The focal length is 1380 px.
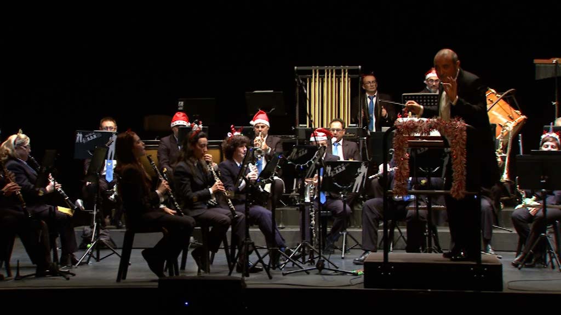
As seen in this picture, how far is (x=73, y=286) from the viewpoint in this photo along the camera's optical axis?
1184cm

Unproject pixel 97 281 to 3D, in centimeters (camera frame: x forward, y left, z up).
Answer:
(1262, 167, -114)

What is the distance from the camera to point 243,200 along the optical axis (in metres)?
15.0

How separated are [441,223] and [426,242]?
2.32 metres

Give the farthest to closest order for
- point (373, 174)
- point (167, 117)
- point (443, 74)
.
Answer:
1. point (167, 117)
2. point (373, 174)
3. point (443, 74)

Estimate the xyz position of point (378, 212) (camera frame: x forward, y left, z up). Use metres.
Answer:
(15.46, -1.10, -0.62)

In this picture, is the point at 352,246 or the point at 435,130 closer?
the point at 435,130

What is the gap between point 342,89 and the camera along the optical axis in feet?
67.8

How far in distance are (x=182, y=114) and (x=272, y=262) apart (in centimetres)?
576

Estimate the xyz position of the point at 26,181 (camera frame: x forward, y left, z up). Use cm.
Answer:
(1395, 256, -24)

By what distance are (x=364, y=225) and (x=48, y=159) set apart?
3725 mm

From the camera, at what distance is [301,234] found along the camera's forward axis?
15375 millimetres

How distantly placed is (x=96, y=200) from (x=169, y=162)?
282cm

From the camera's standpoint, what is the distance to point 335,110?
2080 centimetres

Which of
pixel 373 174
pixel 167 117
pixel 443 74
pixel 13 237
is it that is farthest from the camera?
pixel 167 117

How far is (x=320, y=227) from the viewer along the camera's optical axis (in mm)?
13977

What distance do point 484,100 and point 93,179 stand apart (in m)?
6.53

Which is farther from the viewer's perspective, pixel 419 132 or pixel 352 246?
pixel 352 246

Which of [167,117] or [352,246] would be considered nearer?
[352,246]

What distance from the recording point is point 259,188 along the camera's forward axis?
49.0 feet

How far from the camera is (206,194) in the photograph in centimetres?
1384

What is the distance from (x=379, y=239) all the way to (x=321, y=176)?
205 cm

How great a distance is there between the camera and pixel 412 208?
13945 millimetres
